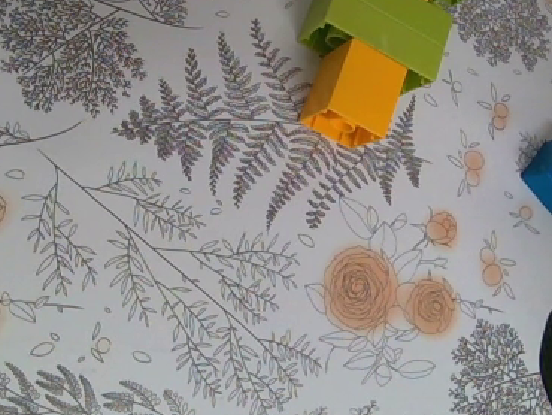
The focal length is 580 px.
The partly built carrot at (376,17) sits 21.0 centimeters from the gripper's fingertips.
